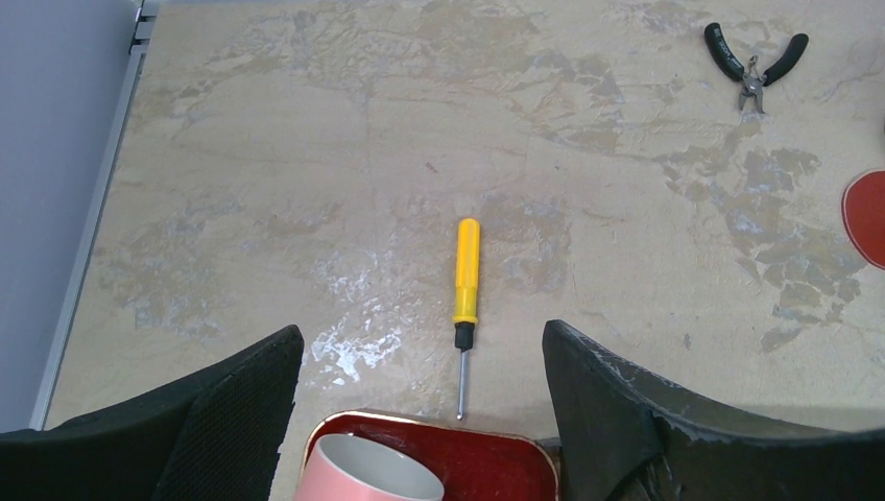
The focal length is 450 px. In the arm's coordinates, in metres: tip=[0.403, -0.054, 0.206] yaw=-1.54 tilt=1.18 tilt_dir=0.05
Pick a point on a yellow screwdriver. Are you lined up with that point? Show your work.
Yellow screwdriver: at (469, 229)
Spot straight below the gripper: (452, 379)
Gap right in the picture ≈ 0.014 m
Gap up in the picture ≈ 0.110 m
Picture right, in the arm's axes = (cos(yaw), sin(yaw)) = (cos(-1.54), sin(-1.54)) = (0.031, -1.000)
Picture up, in the arm's axes = (-sin(yaw), cos(yaw)) = (1.000, 0.031)
Move = gap right × picture right + gap up × picture up = 0.014 × (0.031, -1.000) + 0.110 × (1.000, 0.031) = (0.110, -0.011) m
Target = tip + move = (0.403, -0.054) + (0.110, -0.011) = (0.513, -0.065) m
Length of the move = √(0.110² + (-0.011)²) = 0.111 m
Lined up (within 0.02 m)? 0.111 ≥ 0.02, so no
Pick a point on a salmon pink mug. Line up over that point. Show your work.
Salmon pink mug: at (360, 474)
Spot straight below the gripper: (452, 379)
Gap right in the picture ≈ -0.048 m
Gap up in the picture ≈ -0.057 m
Picture right, in the arm's axes = (cos(yaw), sin(yaw)) = (cos(-1.54), sin(-1.54)) = (0.031, -1.000)
Picture up, in the arm's axes = (-sin(yaw), cos(yaw)) = (1.000, 0.031)
Move = gap right × picture right + gap up × picture up = -0.048 × (0.031, -1.000) + (-0.057) × (1.000, 0.031) = (-0.058, 0.046) m
Target = tip + move = (0.403, -0.054) + (-0.058, 0.046) = (0.345, -0.008) m
Length of the move = √((-0.058)² + 0.046²) = 0.074 m
Lined up before the move (within 0.02 m)? 0.074 ≥ 0.02, so no
